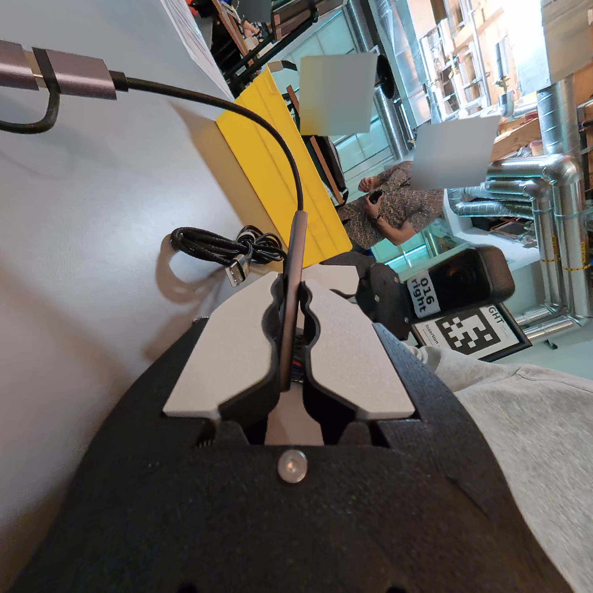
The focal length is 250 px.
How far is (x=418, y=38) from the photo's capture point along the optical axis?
348.6 cm

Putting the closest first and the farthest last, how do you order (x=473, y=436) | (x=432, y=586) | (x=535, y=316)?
(x=432, y=586), (x=473, y=436), (x=535, y=316)

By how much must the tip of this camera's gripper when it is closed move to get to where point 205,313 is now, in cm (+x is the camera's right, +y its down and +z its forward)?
(-5.7, 2.1, 1.7)

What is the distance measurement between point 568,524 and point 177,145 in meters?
0.469

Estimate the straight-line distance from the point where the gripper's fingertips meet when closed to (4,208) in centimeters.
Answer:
11.7

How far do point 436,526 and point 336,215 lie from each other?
0.399 metres

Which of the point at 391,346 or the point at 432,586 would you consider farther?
the point at 391,346

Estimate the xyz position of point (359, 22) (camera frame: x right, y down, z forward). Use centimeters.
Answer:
(116.6, -510.7, 464.0)

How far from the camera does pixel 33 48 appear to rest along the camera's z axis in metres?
0.090

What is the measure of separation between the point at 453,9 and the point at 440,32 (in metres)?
0.442

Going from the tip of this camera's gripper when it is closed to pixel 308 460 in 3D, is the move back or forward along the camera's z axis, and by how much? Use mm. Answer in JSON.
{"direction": "back", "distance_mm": 93}

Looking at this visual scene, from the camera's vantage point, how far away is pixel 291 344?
119mm

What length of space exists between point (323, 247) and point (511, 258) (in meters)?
3.604

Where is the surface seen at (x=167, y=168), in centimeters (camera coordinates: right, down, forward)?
(-10.1, -10.1, 19.6)

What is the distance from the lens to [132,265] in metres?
0.126

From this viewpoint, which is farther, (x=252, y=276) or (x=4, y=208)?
(x=252, y=276)

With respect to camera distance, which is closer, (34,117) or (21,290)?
(21,290)

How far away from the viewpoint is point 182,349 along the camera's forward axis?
8.2 cm

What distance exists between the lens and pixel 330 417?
7.1cm

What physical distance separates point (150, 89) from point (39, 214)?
7.4 cm

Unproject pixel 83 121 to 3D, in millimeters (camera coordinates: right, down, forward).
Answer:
(-118, -97, 138)

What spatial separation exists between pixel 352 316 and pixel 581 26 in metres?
3.149

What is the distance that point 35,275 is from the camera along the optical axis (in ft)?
0.284

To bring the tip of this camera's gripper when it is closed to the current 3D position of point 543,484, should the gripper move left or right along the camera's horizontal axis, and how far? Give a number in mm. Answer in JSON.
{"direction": "right", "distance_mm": 229}

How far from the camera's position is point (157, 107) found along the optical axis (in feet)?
0.734

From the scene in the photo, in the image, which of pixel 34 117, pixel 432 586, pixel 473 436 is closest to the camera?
pixel 432 586

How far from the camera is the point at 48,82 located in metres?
0.093
